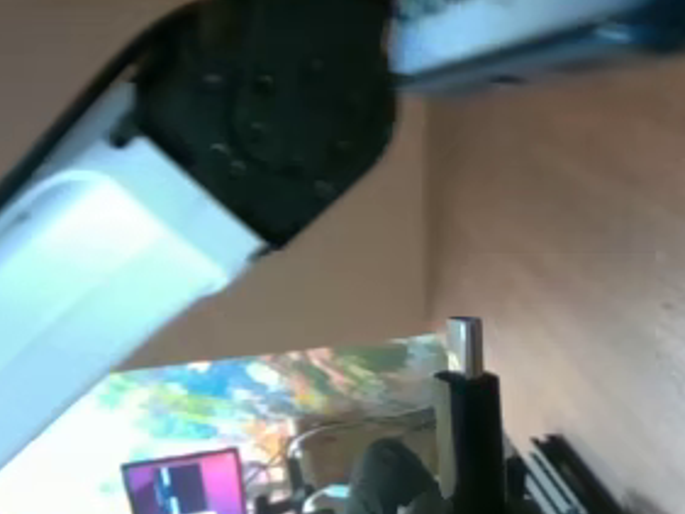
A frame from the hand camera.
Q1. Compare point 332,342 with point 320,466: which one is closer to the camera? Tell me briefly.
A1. Of point 332,342 and point 320,466, the one in front from the camera's view is point 332,342.

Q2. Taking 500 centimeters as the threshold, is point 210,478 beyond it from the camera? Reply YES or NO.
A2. NO.

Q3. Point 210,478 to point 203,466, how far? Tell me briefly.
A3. Point 210,478 and point 203,466 sit about 4.4 centimeters from each other.

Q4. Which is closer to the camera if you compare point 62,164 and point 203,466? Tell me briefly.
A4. Of point 62,164 and point 203,466, the lower depth value goes to point 62,164.

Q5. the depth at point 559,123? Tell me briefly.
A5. Relative to the camera, point 559,123 sits at a depth of 56.5 centimeters.

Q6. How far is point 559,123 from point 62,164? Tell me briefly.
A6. The estimated distance from point 62,164 to point 559,123 is 41.7 centimeters.

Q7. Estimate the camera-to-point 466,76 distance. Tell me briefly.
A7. Point 466,76 has a depth from the camera of 9.1 centimeters.

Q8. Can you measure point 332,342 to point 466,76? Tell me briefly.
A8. The distance separating point 332,342 and point 466,76 is roughly 88.5 centimeters.

